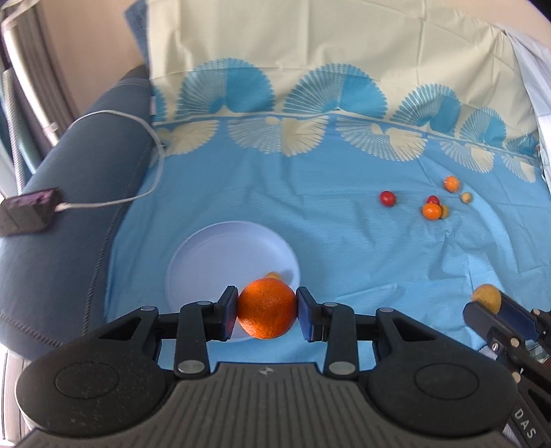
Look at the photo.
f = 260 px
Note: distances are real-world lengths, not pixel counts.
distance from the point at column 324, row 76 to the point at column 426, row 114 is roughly 30.9 centimetres
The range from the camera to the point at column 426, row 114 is 56.9 centimetres.
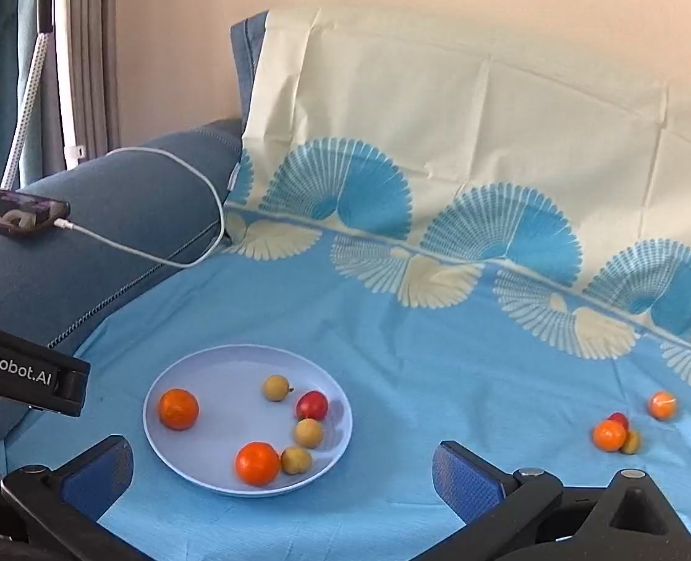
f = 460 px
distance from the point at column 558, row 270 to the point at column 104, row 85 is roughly 110.7 centimetres
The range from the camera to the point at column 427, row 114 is 73.1 centimetres.
